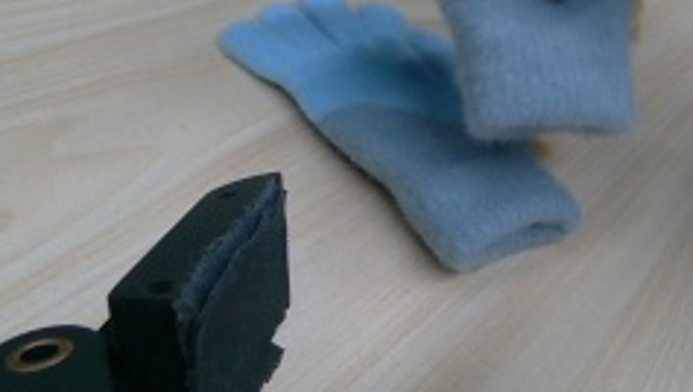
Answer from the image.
Question: Which sits in front relative to the camera, the surface at (583, 305) or the surface at (574, 174)?
Answer: surface at (583, 305)

Question: Are the camera and the surface at (682, 39) separated by more than 20 centimetres?
Answer: Yes.

Question: Need depth of the surface at (238, 174) from the camera. (Unit: centimetres) Round it.
Answer: 19

Question: Which is closer: the surface at (358, 364), the surface at (481, 171)?
Answer: surface at (358, 364)

